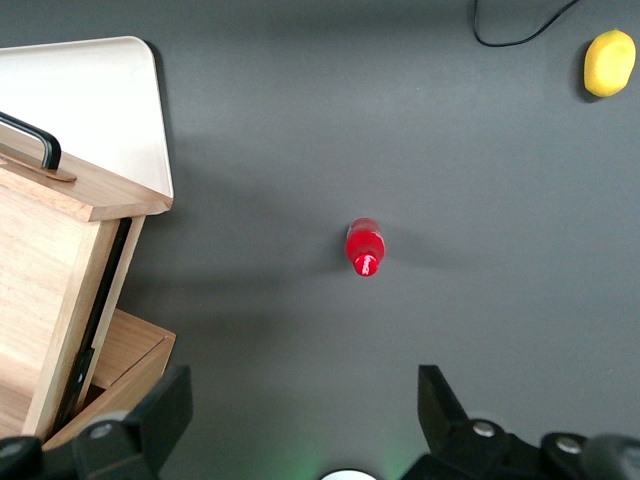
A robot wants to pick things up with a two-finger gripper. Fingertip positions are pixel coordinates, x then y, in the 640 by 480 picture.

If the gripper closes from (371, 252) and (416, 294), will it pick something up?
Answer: No

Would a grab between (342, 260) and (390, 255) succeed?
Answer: Yes

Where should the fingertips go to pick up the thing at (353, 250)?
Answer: [[339, 244], [394, 264]]

